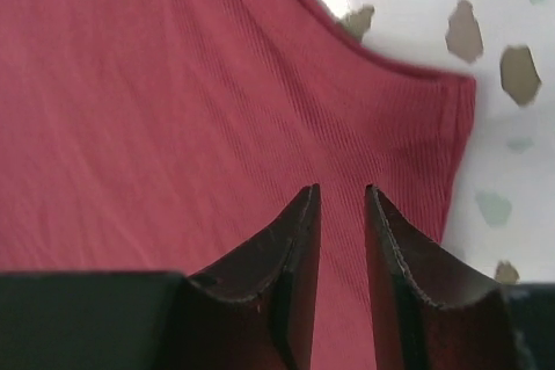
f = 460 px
- left/right distance from the fingertips to the red cloth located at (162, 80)
- left by 7.9 centimetres
- how much further forward from fingertips to the red cloth
- 6.7 centimetres
